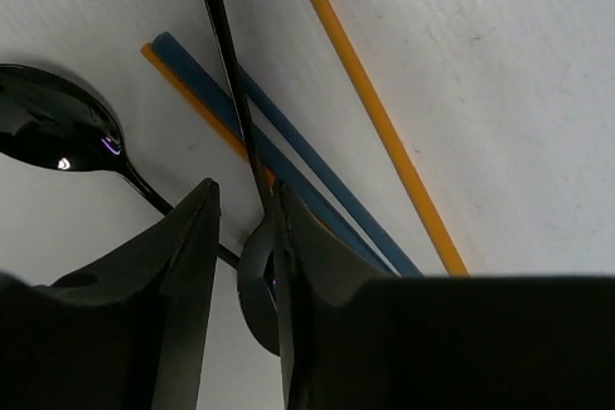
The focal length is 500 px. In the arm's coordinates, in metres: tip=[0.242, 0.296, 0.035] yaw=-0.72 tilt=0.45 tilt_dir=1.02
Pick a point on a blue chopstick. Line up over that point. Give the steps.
Blue chopstick: at (166, 46)
Spot straight below the gripper: (253, 156)
Gap right in the picture ≈ -0.027 m
Gap up in the picture ≈ 0.037 m
Picture right, in the arm's axes = (cos(yaw), sin(yaw)) = (cos(-0.72), sin(-0.72)) = (0.752, -0.659)
Picture up, in the arm's axes = (-sin(yaw), cos(yaw)) = (0.659, 0.752)
Move = gap right * picture right + gap up * picture up = -0.027 * (0.752, -0.659) + 0.037 * (0.659, 0.752) = (0.004, 0.046) m
Goal = tip + move = (0.242, 0.296) + (0.004, 0.046) = (0.246, 0.342) m
Distance to move = sqrt(0.004^2 + 0.046^2) = 0.046 m
Lined up already (within 0.02 m)? 0.046 >= 0.02, so no
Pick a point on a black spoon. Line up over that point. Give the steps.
Black spoon: at (27, 111)
Spot straight below the gripper: (253, 156)
Gap right in the picture ≈ -0.069 m
Gap up in the picture ≈ 0.019 m
Picture right, in the arm's axes = (cos(yaw), sin(yaw)) = (cos(-0.72), sin(-0.72)) = (0.752, -0.659)
Picture up, in the arm's axes = (-sin(yaw), cos(yaw)) = (0.659, 0.752)
Move = gap right * picture right + gap up * picture up = -0.069 * (0.752, -0.659) + 0.019 * (0.659, 0.752) = (-0.039, 0.060) m
Goal = tip + move = (0.242, 0.296) + (-0.039, 0.060) = (0.203, 0.356) m
Distance to move = sqrt((-0.039)^2 + 0.060^2) = 0.072 m
Lined up already (within 0.02 m)? 0.072 >= 0.02, so no
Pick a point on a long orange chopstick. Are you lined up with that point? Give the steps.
Long orange chopstick: at (430, 216)
Spot straight below the gripper: (253, 156)
Gap right in the picture ≈ 0.064 m
Gap up in the picture ≈ -0.023 m
Picture right, in the arm's axes = (cos(yaw), sin(yaw)) = (cos(-0.72), sin(-0.72)) = (0.752, -0.659)
Picture up, in the arm's axes = (-sin(yaw), cos(yaw)) = (0.659, 0.752)
Move = gap right * picture right + gap up * picture up = 0.064 * (0.752, -0.659) + (-0.023) * (0.659, 0.752) = (0.033, -0.059) m
Goal = tip + move = (0.242, 0.296) + (0.033, -0.059) = (0.275, 0.237) m
Distance to move = sqrt(0.033^2 + (-0.059)^2) = 0.068 m
Lined up (within 0.02 m)? 0.068 >= 0.02, so no
